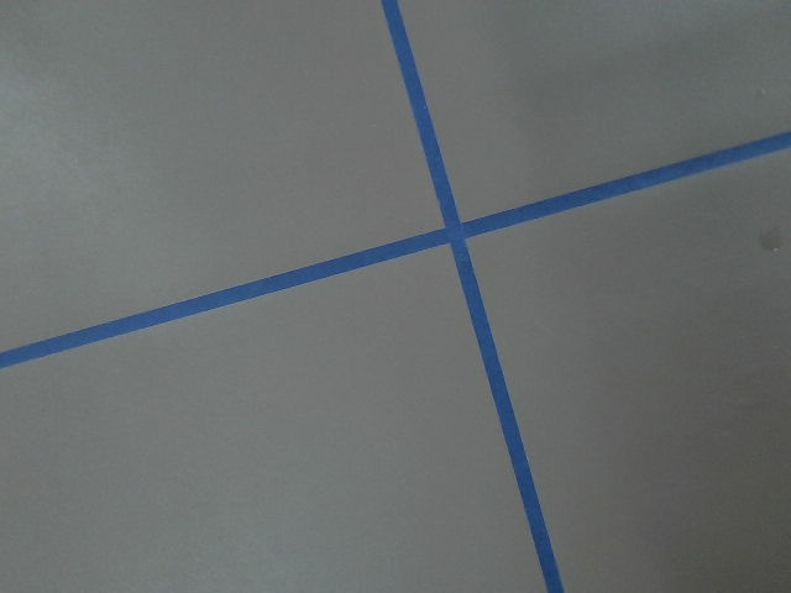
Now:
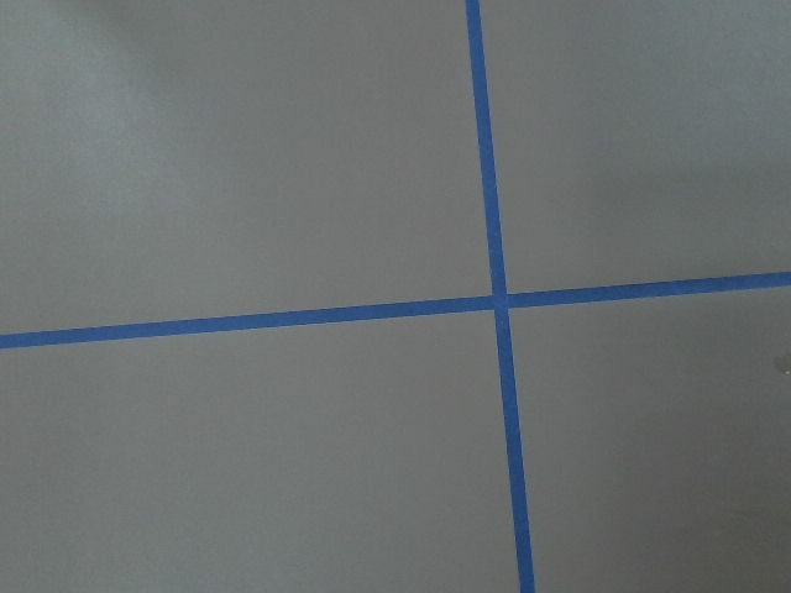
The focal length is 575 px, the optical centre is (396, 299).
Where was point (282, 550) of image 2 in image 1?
[275, 540]
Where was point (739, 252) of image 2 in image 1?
[704, 128]
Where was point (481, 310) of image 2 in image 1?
[436, 246]
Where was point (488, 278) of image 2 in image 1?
[438, 210]
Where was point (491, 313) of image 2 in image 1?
[447, 247]
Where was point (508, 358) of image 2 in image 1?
[475, 293]
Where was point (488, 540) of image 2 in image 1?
[489, 487]
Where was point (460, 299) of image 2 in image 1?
[411, 239]
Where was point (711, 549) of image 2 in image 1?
[723, 450]
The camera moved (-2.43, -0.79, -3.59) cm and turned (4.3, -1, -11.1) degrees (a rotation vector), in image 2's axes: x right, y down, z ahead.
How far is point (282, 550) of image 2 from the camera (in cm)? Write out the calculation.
Same point in image 1: (275, 540)
Lens distortion: small
Without the rotation = (275, 540) rotated by (-4.3, 1, 11.1) degrees = (232, 563)
Parallax in x = 232 − 282 = -50 px
Pixels from centre = 232 − 396 = -164 px
Depth = (focal length × move right − pixels from centre × move ahead) ÷ parallax = (575 × (-2.43) − (-164) × (-3.59)) ÷ (-50) = (-1397.25 − 588.76) ÷ (-50) = -1986.01 ÷ (-50) = 39.7 cm
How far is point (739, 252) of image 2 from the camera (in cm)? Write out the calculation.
Same point in image 1: (704, 128)
Lens distortion: small
Without the rotation = (704, 128) rotated by (-4.3, 1, 11.1) degrees = (735, 235)
Parallax in y = 235 − 252 = -17 px
Pixels from centre = 235 − 299 = -64 px
Depth = (focal length × move down − pixels from centre × move ahead) ÷ parallax = (575 × (-0.79) − (-64) × (-3.59)) ÷ (-17) = (-454.25 − 229.76) ÷ (-17) = -684.01 ÷ (-17) = 40.2 cm
